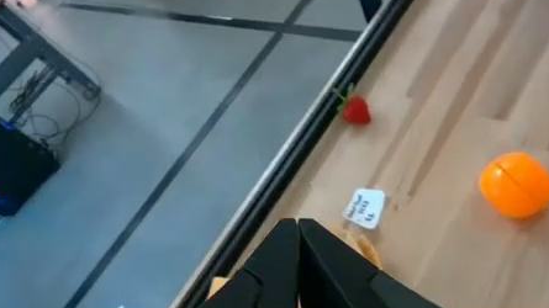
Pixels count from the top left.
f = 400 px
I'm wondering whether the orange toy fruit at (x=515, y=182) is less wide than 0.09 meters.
Yes.
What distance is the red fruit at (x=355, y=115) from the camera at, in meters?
Approx. 0.47 meters.
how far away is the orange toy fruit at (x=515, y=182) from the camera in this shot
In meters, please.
Approx. 0.32 meters.
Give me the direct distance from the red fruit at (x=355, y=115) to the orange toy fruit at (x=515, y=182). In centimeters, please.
Approx. 19 centimeters.
